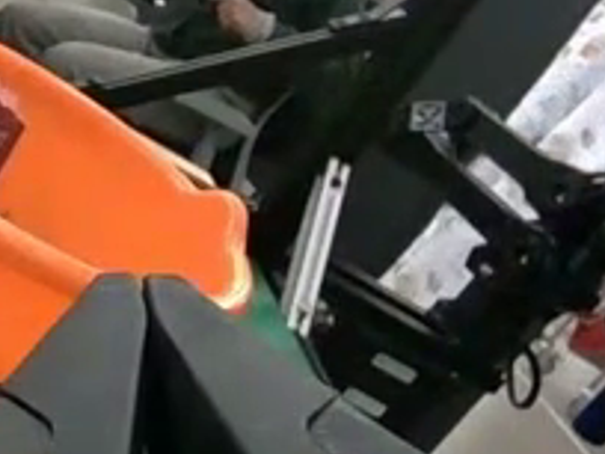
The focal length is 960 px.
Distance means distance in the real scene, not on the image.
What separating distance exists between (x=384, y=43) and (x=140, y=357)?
2.439ft

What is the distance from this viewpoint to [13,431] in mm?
67

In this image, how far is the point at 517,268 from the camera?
0.976m

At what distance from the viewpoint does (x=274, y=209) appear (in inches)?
33.27

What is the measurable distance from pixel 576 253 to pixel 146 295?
0.915 metres

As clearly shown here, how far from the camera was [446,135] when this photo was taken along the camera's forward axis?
877 millimetres

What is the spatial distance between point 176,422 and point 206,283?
0.236m

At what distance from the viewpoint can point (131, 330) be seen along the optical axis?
8.8 cm

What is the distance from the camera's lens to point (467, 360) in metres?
0.989

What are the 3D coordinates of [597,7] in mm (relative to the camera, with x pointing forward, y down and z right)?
(3791, -806, 1037)

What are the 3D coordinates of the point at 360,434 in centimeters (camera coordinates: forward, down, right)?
(7.3, 1.5, 0.4)

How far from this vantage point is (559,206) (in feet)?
3.145

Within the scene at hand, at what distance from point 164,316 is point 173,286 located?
10mm

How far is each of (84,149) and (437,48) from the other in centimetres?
49.3

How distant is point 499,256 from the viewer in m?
0.983

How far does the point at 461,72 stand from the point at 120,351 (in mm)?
3636

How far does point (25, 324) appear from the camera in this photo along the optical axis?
0.245 meters

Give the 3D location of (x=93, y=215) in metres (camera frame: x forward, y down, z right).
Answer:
(0.373, -0.004, -0.082)
